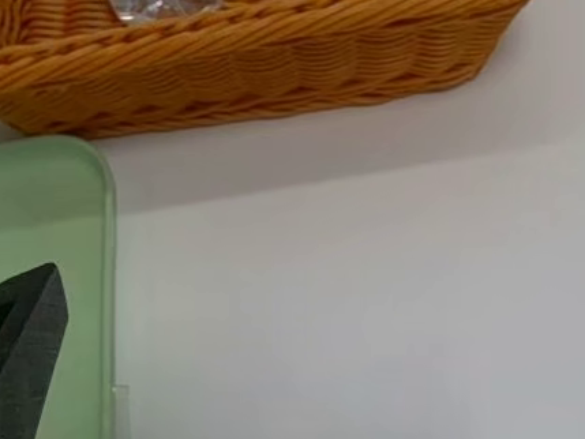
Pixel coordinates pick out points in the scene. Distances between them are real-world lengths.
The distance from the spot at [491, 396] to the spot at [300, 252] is 10.4 cm.
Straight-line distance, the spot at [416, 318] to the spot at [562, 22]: 17.7 cm.
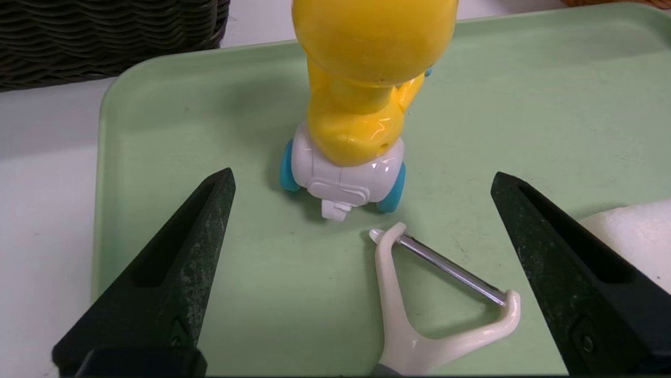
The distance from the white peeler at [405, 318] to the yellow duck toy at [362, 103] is 8.5 cm.
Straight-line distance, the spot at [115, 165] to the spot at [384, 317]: 14.9 cm.
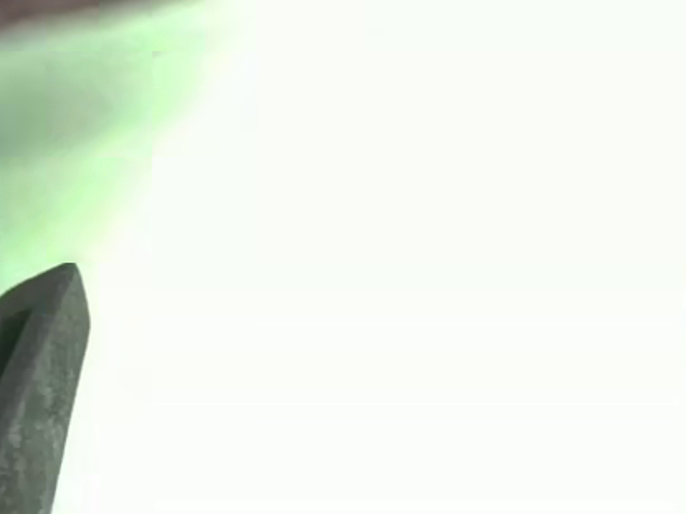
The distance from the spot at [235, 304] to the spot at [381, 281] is 4.1 cm.
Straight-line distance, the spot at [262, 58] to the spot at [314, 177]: 3.5 cm.
